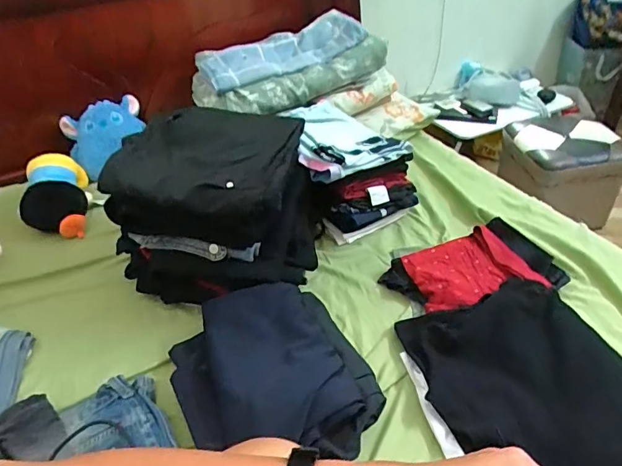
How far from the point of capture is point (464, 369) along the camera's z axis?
0.69 m

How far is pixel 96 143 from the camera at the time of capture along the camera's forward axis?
1171 millimetres

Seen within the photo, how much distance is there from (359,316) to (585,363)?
355 millimetres

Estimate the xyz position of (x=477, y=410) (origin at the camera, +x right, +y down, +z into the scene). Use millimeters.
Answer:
(229, 243, 635)

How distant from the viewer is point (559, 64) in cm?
250.6

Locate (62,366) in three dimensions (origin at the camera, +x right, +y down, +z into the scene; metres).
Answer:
(-0.471, 0.253, 0.878)

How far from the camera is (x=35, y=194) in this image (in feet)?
3.48

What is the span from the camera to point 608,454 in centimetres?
55.8

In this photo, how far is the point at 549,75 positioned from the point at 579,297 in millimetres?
2125

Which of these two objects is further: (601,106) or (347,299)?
(601,106)

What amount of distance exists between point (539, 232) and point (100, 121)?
1025mm

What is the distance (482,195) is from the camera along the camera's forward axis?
1.12 meters

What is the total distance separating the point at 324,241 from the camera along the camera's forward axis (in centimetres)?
101.1

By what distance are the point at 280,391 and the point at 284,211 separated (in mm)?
285

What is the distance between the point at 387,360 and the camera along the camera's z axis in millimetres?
767

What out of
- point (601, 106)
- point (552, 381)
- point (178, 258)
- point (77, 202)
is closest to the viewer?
point (552, 381)

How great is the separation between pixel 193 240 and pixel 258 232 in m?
0.12

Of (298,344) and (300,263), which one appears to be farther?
(300,263)

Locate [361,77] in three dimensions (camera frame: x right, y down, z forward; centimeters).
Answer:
(13.1, -40.4, 120.5)

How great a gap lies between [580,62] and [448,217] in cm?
200.1

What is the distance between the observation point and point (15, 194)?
1.12m

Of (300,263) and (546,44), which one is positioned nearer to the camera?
(300,263)

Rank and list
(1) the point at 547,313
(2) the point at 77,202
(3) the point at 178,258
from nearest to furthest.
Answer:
(1) the point at 547,313 → (3) the point at 178,258 → (2) the point at 77,202
